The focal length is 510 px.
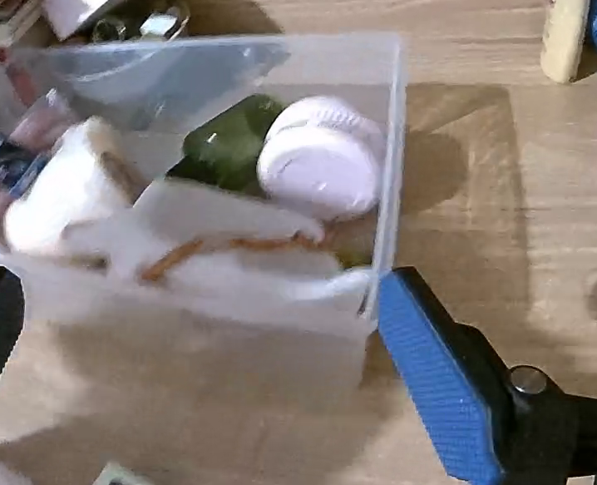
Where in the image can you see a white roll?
(73,204)

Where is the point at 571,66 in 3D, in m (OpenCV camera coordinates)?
(0.183, -0.102, 0.286)

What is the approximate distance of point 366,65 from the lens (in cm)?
24.9

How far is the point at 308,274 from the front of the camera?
168 mm

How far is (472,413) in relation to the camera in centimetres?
7.7

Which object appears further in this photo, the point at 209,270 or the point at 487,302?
the point at 487,302

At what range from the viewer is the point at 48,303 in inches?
8.75

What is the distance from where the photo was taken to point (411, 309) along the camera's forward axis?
4.05 inches

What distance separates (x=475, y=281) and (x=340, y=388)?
0.259ft

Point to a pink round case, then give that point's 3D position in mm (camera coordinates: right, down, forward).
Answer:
(323, 154), at (11, -38, 220)

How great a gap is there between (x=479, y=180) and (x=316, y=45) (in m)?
0.11

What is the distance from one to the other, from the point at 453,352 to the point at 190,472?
15.0cm

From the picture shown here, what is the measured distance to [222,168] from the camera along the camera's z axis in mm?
265

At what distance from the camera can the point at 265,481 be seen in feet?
0.63

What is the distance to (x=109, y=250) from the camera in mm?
159

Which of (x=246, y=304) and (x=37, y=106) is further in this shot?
(x=37, y=106)

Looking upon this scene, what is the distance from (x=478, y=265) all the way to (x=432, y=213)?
3.9cm

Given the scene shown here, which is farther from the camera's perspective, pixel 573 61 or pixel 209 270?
pixel 573 61

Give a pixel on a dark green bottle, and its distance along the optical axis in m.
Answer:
[231, 137], 0.270 m

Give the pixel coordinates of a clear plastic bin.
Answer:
(206, 320)

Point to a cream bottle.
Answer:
(568, 12)

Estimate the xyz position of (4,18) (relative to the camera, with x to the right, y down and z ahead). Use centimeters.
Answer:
(-19.1, -14.3, 27.3)
